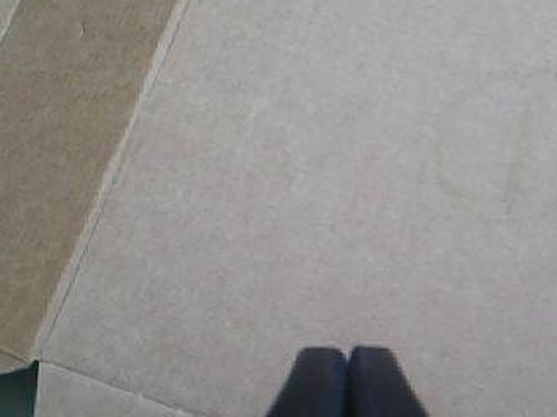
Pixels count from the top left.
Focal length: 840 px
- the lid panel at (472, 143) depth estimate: 26.5 cm
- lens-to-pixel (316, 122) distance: 27.6 cm
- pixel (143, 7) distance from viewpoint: 30.8 cm
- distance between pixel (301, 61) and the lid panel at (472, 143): 6.5 cm
